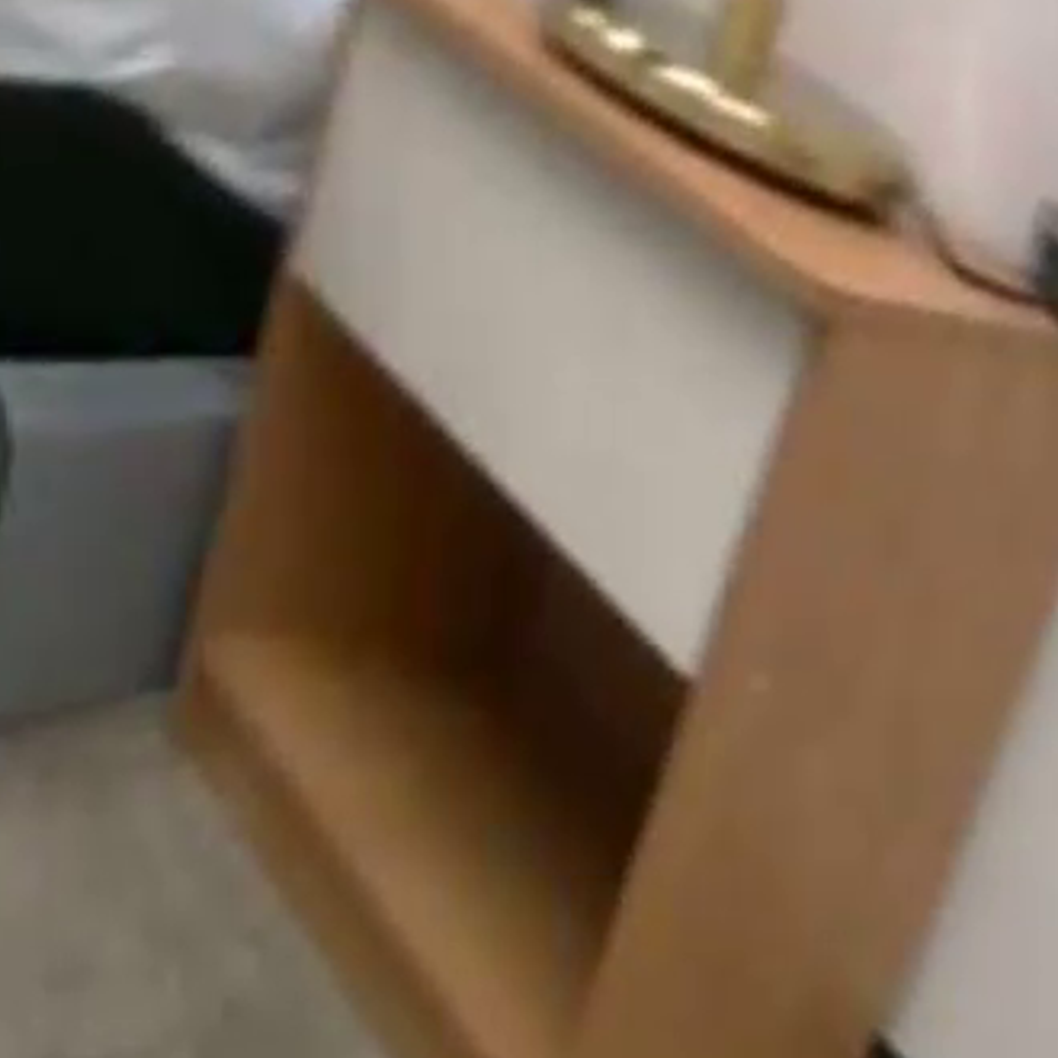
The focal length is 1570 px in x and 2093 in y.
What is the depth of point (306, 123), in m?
1.008
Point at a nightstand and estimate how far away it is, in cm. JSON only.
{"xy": [652, 524], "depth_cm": 77.3}
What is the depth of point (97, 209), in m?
0.944
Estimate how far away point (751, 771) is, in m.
0.806
